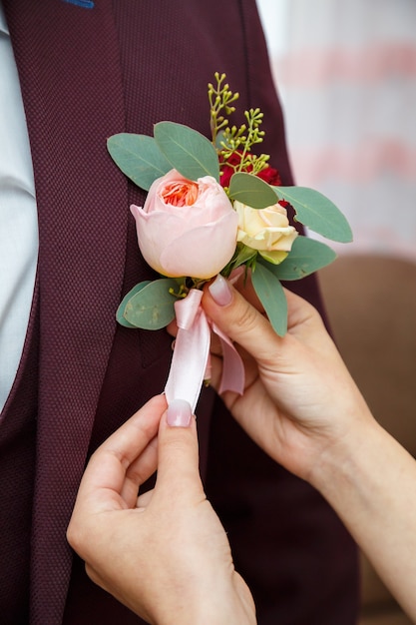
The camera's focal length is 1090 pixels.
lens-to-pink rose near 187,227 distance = 20.7 inches.
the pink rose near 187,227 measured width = 2.1 inches.
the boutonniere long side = 6.6 inches.
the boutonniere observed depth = 20.7 inches.
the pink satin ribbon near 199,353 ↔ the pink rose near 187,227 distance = 3.2 inches.
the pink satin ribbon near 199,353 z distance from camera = 22.7 inches.
